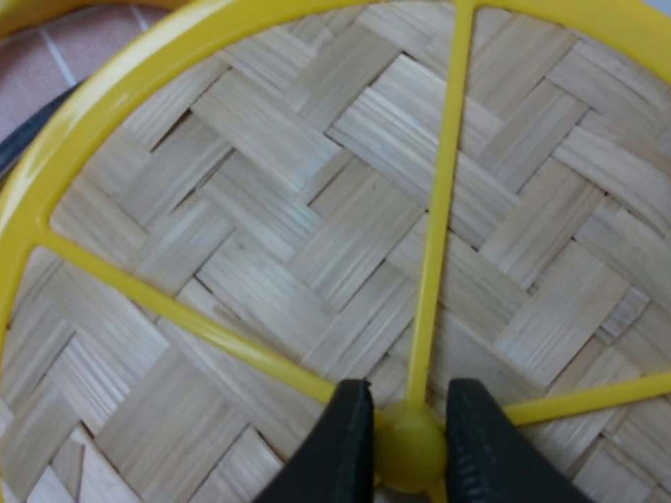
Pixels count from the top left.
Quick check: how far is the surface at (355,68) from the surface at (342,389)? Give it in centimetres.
6.2 centimetres
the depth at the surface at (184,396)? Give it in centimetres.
12.3 centimetres
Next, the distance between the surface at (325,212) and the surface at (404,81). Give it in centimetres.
3.0 centimetres
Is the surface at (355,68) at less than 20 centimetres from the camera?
Yes
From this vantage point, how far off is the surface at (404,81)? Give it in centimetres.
12.3 centimetres
